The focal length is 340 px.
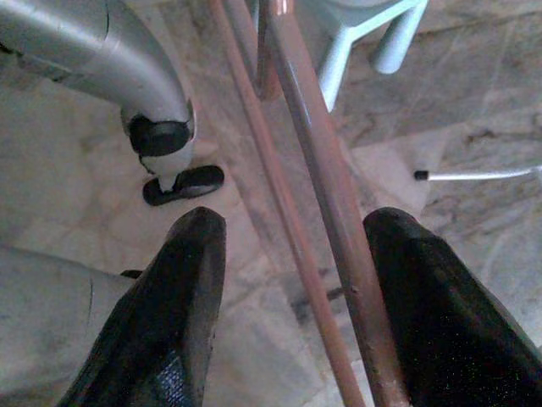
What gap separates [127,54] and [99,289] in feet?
0.716

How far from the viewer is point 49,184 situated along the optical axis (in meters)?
0.858

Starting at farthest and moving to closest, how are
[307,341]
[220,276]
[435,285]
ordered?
[307,341] > [220,276] > [435,285]

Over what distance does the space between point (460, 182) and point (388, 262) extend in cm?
92.9

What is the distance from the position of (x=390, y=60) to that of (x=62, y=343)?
938 mm

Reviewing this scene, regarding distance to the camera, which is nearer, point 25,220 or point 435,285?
point 435,285

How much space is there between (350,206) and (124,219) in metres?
0.828

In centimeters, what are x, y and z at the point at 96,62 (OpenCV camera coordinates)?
(-15.9, -12.3, 31.5)

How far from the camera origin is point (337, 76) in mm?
788

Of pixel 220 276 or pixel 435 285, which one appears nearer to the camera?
pixel 435 285

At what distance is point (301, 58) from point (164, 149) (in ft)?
1.393

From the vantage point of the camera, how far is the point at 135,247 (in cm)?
79.9

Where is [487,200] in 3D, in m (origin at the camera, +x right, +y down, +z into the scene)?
(0.553, 0.006, 0.880)

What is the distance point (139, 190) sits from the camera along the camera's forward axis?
32.95 inches

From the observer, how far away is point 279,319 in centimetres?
76.3

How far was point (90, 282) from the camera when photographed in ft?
0.906

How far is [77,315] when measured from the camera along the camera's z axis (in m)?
0.254

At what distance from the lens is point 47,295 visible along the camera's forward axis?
23.7cm

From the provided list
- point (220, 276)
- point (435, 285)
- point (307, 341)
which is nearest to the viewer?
point (435, 285)

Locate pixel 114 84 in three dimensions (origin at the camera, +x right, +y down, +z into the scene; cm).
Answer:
(-15.9, -11.6, 35.4)

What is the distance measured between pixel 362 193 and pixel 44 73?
2.287ft

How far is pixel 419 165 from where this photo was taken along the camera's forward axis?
35.07 inches

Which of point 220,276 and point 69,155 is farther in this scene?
point 69,155
